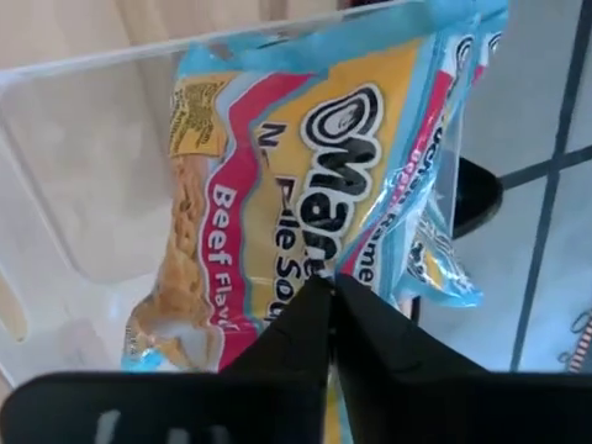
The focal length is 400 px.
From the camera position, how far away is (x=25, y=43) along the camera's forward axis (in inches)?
6.58

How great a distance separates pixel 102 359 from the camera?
0.250m

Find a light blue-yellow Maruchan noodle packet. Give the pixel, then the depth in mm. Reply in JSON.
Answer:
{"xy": [301, 162], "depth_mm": 110}

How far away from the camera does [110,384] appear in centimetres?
3.4

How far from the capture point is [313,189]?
0.109m

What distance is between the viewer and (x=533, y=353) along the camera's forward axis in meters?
2.064

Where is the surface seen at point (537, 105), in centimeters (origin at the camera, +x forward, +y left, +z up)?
(131.7, -79.6, 38.5)

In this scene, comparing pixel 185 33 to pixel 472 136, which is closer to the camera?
pixel 185 33

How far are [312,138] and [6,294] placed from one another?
198mm

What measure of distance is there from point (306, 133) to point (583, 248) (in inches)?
84.24

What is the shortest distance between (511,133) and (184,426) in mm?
1513

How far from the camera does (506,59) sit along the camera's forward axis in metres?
1.198

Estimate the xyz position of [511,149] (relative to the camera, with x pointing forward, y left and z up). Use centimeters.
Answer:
(135.8, -73.2, 24.5)

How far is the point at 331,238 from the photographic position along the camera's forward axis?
0.353ft

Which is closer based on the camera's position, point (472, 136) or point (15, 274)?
point (15, 274)

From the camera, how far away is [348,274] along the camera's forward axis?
4.33 inches

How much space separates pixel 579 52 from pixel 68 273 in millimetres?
1597

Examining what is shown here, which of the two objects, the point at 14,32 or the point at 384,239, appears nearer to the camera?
the point at 384,239
